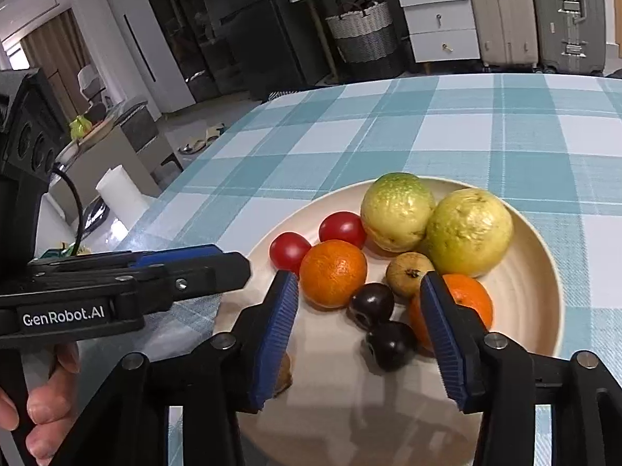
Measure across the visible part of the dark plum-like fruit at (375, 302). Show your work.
Actual size ≈ 2.6 cm
Endpoints: (355, 321), (390, 289)
Size in the image = √((390 - 355)² + (321 - 289)²) = 47 px
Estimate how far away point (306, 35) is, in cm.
176.8
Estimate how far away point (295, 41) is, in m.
1.725
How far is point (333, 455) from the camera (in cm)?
11.8
